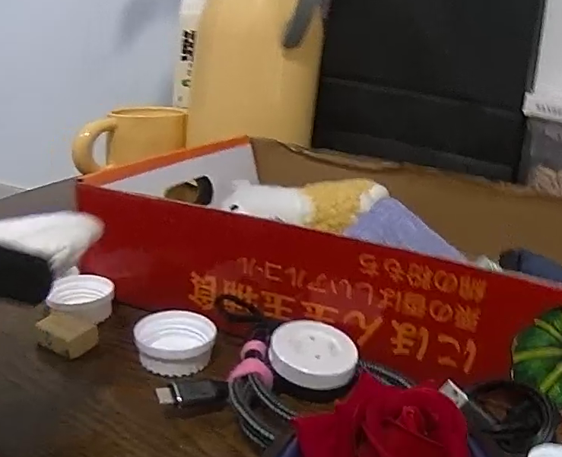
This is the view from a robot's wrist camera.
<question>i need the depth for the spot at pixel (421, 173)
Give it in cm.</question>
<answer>46.1cm</answer>
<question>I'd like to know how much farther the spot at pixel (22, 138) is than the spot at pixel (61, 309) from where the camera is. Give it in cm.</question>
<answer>84.2cm</answer>
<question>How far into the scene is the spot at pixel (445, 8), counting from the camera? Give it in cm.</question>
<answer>59.2cm</answer>
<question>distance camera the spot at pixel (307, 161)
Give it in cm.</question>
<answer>50.2cm</answer>
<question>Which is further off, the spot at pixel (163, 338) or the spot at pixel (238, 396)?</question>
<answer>the spot at pixel (163, 338)</answer>
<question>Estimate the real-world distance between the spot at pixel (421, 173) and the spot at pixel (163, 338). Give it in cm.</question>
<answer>27.8cm</answer>
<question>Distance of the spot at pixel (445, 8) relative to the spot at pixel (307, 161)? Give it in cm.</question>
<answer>26.4cm</answer>
